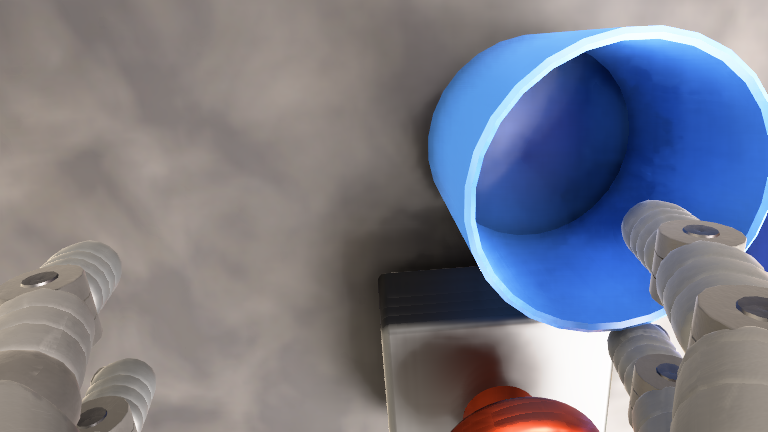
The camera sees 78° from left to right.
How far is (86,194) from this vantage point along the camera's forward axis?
18.6 cm

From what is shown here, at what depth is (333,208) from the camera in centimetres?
19.2

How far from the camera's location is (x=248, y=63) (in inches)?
6.78

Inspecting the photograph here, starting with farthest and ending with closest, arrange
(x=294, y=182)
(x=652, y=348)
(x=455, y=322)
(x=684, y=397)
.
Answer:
1. (x=294, y=182)
2. (x=455, y=322)
3. (x=652, y=348)
4. (x=684, y=397)

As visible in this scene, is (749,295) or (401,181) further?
(401,181)

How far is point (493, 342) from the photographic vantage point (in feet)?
0.522

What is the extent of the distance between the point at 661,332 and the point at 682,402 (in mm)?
80

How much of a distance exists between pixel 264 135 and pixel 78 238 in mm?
87

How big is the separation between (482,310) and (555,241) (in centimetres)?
4.6

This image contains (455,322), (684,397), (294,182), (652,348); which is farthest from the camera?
(294,182)

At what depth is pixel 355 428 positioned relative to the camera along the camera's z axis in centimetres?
22.9

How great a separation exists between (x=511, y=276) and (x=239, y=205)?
10.8 cm

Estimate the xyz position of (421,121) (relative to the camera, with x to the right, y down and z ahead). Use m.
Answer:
(0.014, -0.036, 0.182)

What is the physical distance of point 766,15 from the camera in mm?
174

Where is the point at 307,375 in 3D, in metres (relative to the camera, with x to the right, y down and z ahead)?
(-0.035, 0.073, 0.218)

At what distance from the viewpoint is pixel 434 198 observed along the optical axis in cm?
19.2

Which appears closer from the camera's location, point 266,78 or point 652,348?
point 652,348

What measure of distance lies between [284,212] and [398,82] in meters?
0.068

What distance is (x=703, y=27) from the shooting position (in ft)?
0.573

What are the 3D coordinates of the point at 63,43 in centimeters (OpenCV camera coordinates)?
(-11.2, -6.1, 16.7)

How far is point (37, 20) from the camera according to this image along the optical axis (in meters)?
0.165

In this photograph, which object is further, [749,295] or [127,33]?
[127,33]

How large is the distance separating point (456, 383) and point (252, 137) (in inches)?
4.58
